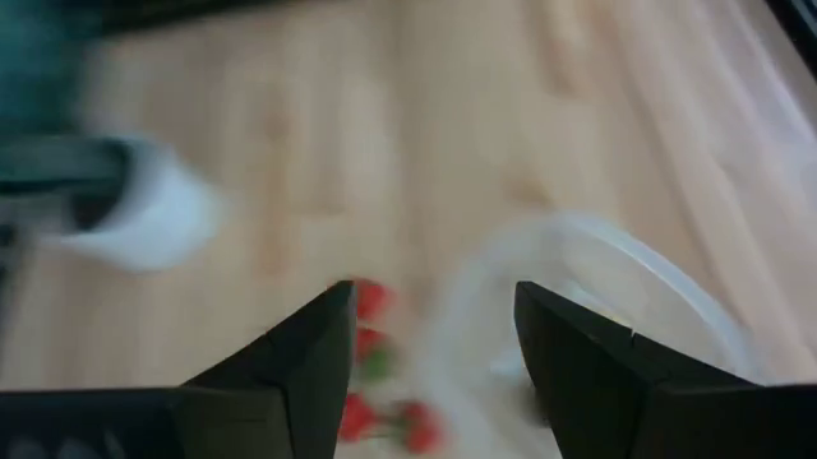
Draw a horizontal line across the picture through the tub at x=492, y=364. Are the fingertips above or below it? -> above
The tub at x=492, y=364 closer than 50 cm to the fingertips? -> yes
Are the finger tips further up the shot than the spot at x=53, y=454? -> yes
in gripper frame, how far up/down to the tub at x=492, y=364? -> 13.6 cm down
